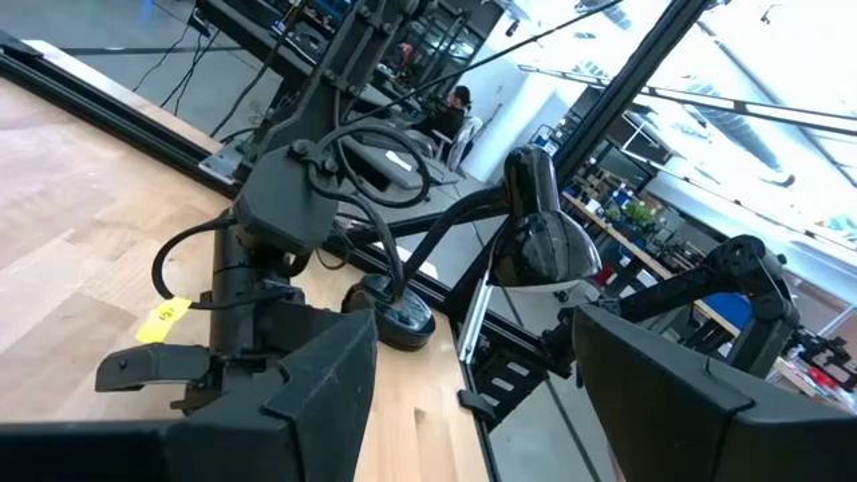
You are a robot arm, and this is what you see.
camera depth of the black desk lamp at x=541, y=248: 468 mm.
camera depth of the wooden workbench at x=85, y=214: 413 mm.
